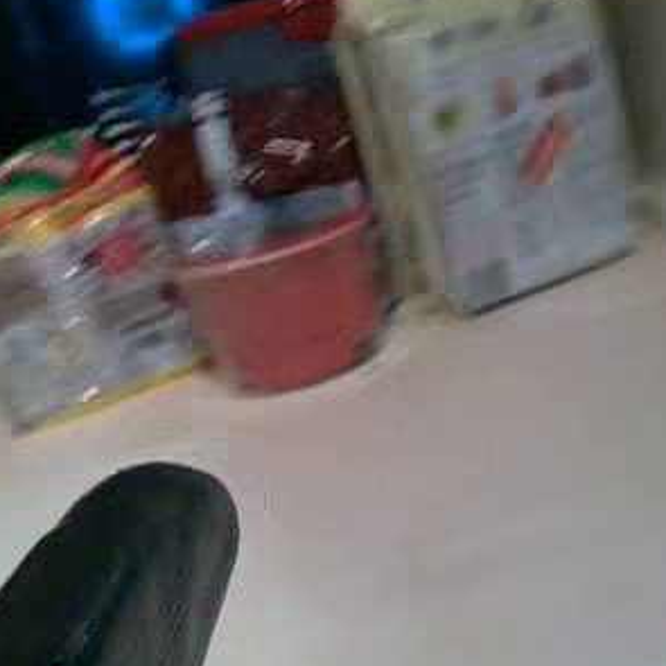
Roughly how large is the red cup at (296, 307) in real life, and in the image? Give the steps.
Physical size ≈ 10.4 cm
Edge pixels: (199, 337), (372, 284)
Size in the image = √((372 − 199)² + (337 − 284)²) = 181 px
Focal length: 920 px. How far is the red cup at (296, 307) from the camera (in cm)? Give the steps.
Distance = focal length × physical size ÷ size in the image = 920 × 10.4 ÷ 181 = 52.9 cm
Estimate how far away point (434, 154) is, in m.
0.521
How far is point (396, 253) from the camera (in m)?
0.588
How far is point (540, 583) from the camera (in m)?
0.298
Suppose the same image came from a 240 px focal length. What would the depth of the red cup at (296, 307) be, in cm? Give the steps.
Distance = focal length × physical size ÷ size in the image = 240 × 10.4 ÷ 181 = 13.8 cm
